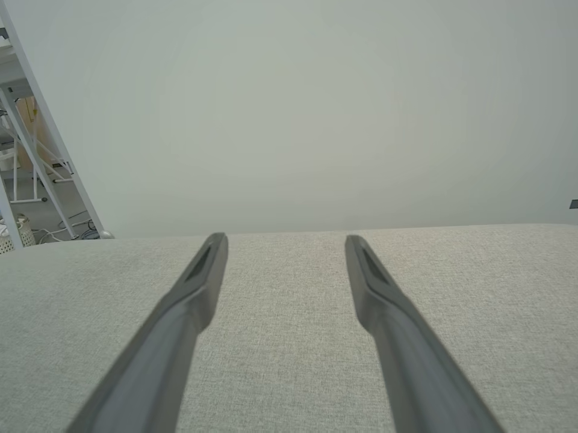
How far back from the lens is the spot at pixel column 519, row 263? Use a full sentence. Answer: The distance between the lens and the spot at pixel column 519, row 263 is 33.6 centimetres.
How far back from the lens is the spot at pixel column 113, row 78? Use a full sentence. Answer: The distance between the lens and the spot at pixel column 113, row 78 is 60.8 centimetres.
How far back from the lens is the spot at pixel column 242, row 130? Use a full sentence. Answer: The distance between the lens and the spot at pixel column 242, row 130 is 61.7 centimetres.
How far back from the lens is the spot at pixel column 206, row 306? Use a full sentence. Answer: The distance between the lens and the spot at pixel column 206, row 306 is 8.6 centimetres.
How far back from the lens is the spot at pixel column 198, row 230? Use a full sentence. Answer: The distance between the lens and the spot at pixel column 198, row 230 is 76.8 centimetres.
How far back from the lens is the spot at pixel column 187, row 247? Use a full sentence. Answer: The distance between the lens and the spot at pixel column 187, row 247 is 45.2 centimetres.
